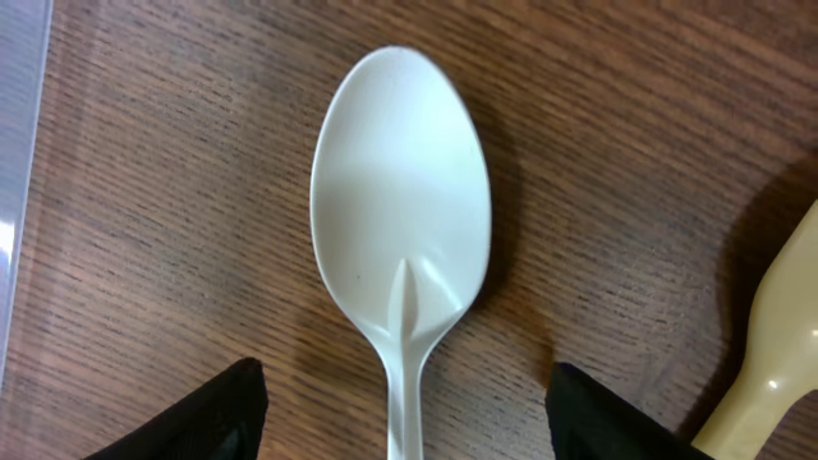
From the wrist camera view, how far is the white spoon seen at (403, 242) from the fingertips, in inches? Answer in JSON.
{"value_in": 1.3}

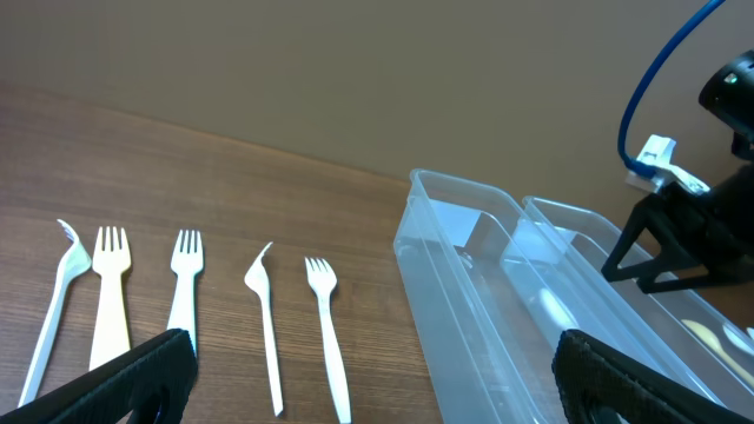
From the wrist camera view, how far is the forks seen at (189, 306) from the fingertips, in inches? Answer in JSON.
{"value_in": 10.1}

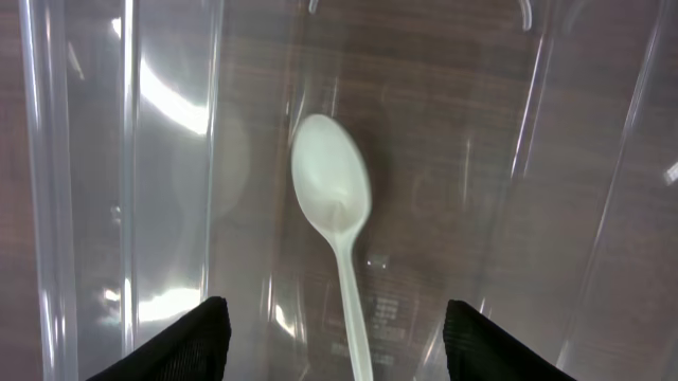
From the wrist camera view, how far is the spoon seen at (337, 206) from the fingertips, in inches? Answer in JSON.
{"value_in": 3.1}

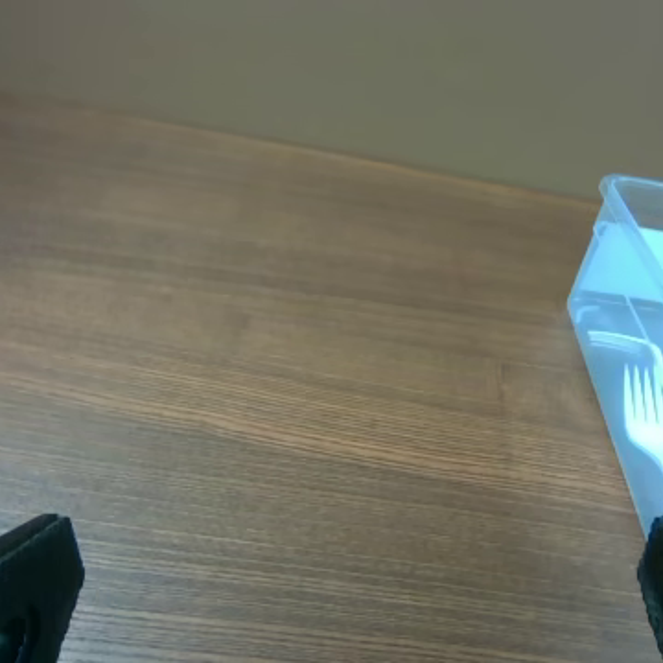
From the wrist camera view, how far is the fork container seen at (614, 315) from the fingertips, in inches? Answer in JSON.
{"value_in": 12.5}

